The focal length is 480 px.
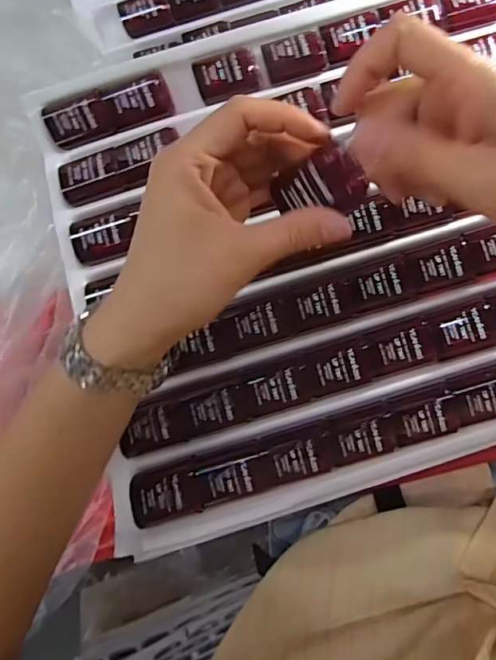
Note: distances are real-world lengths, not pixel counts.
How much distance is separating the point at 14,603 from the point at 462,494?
0.985 ft

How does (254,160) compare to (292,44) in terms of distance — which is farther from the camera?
(292,44)

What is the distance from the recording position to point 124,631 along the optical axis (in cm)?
80.5

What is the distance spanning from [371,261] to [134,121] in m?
0.187

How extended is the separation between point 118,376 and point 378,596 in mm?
222

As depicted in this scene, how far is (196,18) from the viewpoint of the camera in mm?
365

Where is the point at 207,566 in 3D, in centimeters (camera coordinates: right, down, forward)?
(-3.9, 30.1, 77.4)

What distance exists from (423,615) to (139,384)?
0.673ft

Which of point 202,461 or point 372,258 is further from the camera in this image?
point 202,461

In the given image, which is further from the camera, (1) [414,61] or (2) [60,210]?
(2) [60,210]

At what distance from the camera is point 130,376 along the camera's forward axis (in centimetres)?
23.5

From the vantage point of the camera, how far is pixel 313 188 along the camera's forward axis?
196 mm

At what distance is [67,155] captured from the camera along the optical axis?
33.4 cm

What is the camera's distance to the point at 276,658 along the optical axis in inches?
11.57

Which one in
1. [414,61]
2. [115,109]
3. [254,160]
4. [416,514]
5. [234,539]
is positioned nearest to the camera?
[414,61]

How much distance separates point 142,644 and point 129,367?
25.38 inches

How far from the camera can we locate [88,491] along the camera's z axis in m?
0.295

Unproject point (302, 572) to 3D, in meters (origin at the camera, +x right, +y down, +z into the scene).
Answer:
(0.041, 0.145, 0.349)

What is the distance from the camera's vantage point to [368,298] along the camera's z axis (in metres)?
0.291

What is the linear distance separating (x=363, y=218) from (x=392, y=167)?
11.8cm

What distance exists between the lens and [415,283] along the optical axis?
0.935 feet

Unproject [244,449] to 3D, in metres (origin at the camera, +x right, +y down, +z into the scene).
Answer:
(0.003, 0.065, 0.322)

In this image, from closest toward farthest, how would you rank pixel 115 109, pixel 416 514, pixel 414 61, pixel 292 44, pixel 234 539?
pixel 414 61, pixel 292 44, pixel 115 109, pixel 416 514, pixel 234 539
